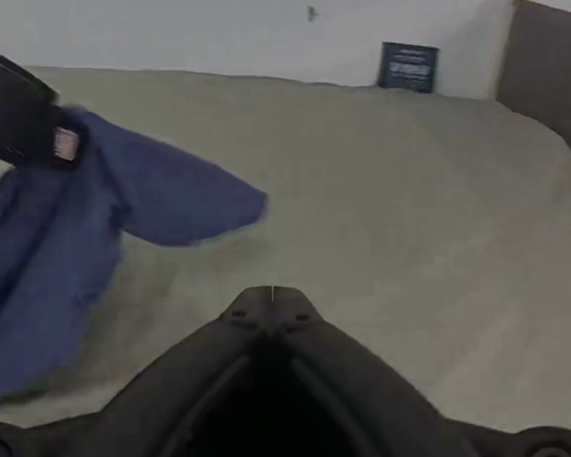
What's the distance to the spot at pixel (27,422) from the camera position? 0.286 m
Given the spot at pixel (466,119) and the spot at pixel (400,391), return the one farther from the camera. the spot at pixel (466,119)
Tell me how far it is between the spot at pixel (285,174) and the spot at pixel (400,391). 0.576 m
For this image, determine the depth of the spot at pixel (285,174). 0.637 m
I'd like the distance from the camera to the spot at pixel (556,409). 0.330 m
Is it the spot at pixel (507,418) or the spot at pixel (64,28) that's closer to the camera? the spot at pixel (507,418)
